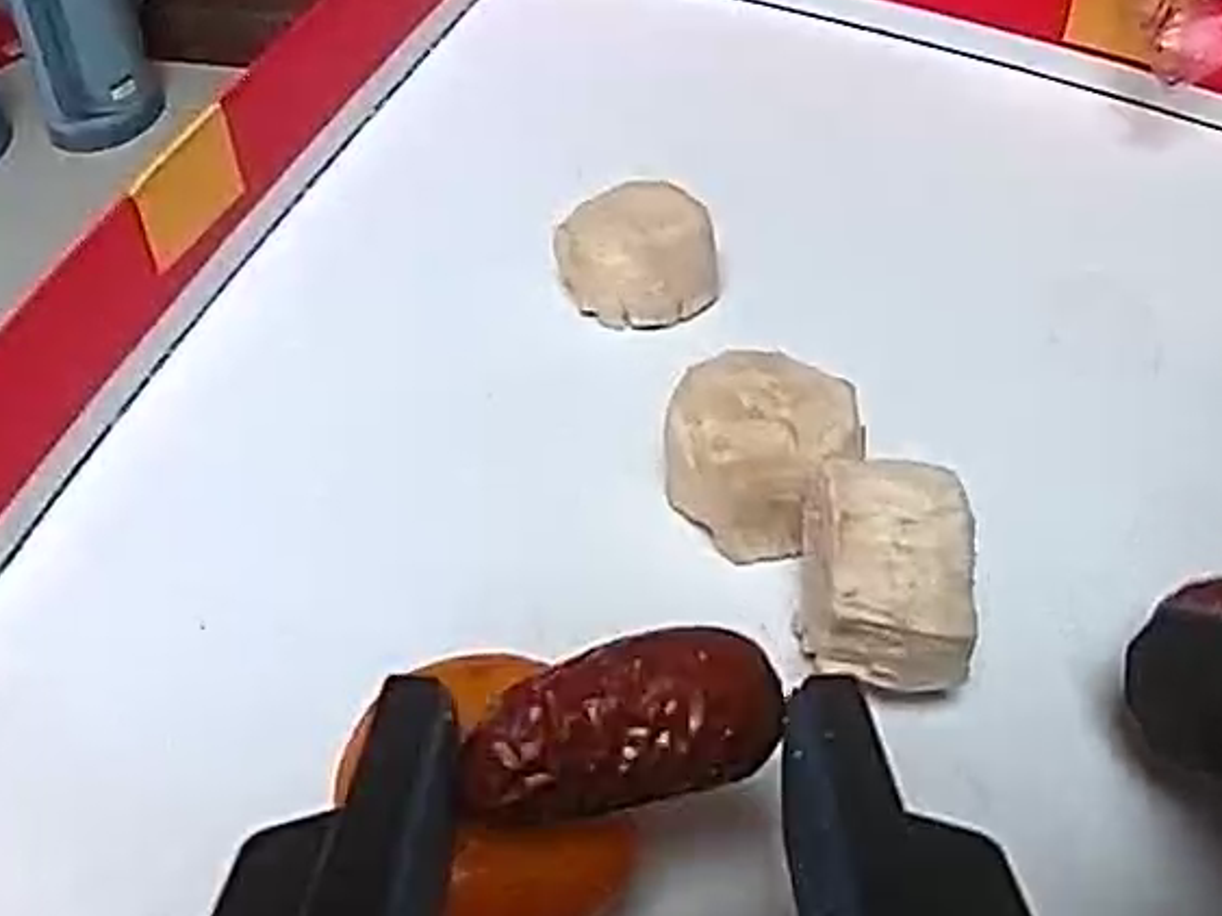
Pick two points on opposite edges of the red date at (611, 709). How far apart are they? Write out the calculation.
Real size ≈ 1.5 cm
Opposite edges: (597, 646), (634, 805)
Size in the image = √((634 - 597)² + (805 - 646)²) = 163 px
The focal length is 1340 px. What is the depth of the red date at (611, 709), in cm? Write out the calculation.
Depth = focal length · real size / size in the image = 1340 · 1.5 / 163 = 12.3 cm
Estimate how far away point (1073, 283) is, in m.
0.219
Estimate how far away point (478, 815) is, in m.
0.118
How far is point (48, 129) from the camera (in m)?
1.554
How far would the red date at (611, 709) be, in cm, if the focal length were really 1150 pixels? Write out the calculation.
Depth = focal length · real size / size in the image = 1150 · 1.5 / 163 = 10.6 cm
